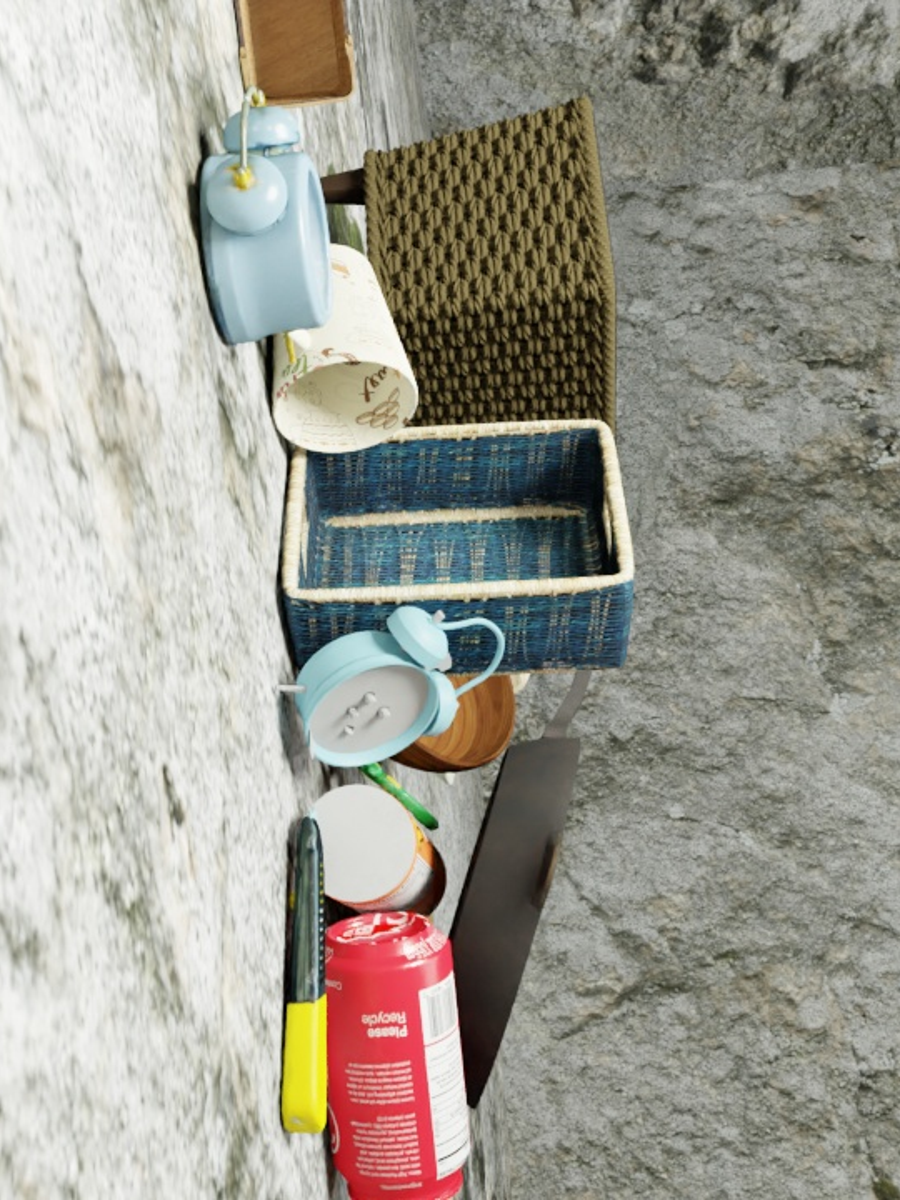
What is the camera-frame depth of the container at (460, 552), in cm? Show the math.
Opposite edges: (281, 552), (632, 552)
Physical size across the view ~ 20.0 cm
Size in the image = 632 - 281 = 351 px
Focal length ~ 1530 px
Depth = focal length * physical size / size in the image = 1530 * 20.0 / 351 = 87.2 cm
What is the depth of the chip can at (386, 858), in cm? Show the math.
Opposite edges: (322, 859), (442, 859)
Physical size across the view ~ 7.1 cm
Size in the image = 442 - 322 = 120 px
Depth = focal length * physical size / size in the image = 1530 * 7.1 / 120 = 90.5 cm
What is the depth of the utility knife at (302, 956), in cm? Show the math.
Opposite edges: (304, 816), (304, 1132)
Physical size across the view ~ 15.5 cm
Size in the image = 1132 - 816 = 316 px
Depth = focal length * physical size / size in the image = 1530 * 15.5 / 316 = 75.0 cm
